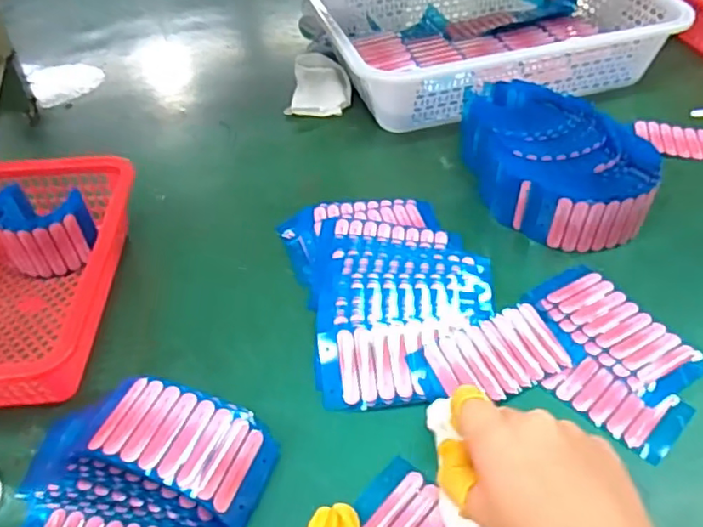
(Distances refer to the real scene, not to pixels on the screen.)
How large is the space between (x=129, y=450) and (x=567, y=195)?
35.7cm

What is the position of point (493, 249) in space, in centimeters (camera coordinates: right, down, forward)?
(11.8, -1.2, 50.4)

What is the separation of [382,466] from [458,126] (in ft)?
1.238

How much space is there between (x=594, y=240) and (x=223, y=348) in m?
0.305

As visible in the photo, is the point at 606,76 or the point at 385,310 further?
the point at 606,76

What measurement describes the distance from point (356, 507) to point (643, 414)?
19.3cm

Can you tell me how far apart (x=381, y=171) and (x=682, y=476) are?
35.7 cm

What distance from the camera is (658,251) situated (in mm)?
500

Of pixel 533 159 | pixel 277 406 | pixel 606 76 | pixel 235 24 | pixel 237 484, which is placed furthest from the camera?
pixel 235 24

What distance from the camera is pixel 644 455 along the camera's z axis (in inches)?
14.50

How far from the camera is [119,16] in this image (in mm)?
860

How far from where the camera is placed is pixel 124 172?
494 mm

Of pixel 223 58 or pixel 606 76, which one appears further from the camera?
pixel 223 58

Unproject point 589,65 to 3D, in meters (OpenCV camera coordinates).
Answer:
(0.247, -0.207, 0.635)

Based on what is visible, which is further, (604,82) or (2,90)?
(2,90)

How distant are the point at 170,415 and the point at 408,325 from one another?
16.8 cm

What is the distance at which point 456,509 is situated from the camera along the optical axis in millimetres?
330

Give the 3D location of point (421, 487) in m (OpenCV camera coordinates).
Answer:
(0.041, 0.133, 0.358)

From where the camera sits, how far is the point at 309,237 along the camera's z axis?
1.665 feet

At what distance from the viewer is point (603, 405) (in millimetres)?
396

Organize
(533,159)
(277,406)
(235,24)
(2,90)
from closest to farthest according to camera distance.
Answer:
(277,406) < (533,159) < (2,90) < (235,24)

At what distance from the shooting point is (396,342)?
412 millimetres

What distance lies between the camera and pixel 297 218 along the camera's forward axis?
1.750ft
